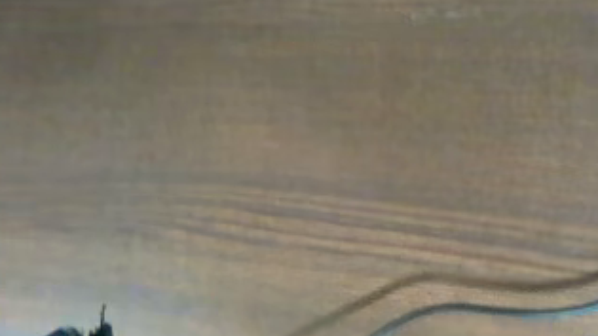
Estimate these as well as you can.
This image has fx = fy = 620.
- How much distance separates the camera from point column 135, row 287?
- 46.8 centimeters
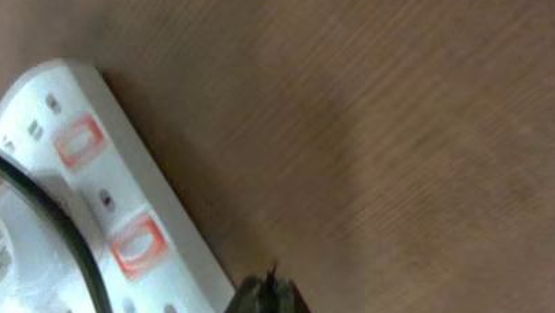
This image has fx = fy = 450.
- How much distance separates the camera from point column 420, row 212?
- 15.5 centimeters
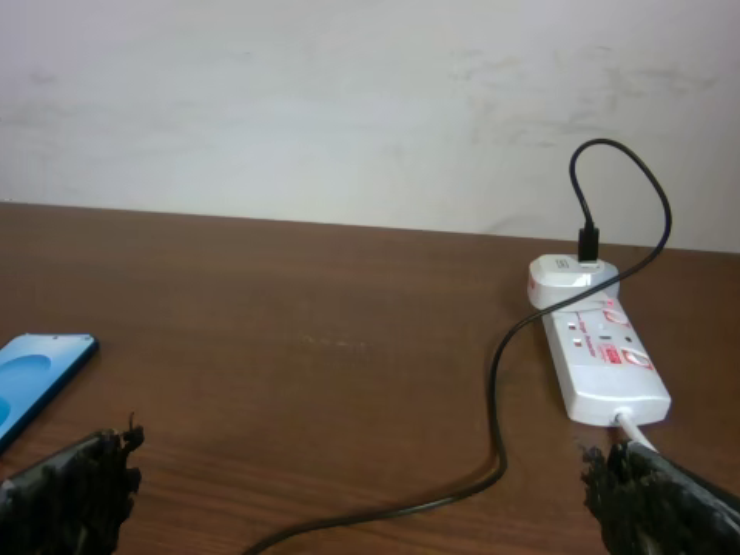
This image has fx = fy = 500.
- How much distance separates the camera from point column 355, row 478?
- 30.6 centimeters
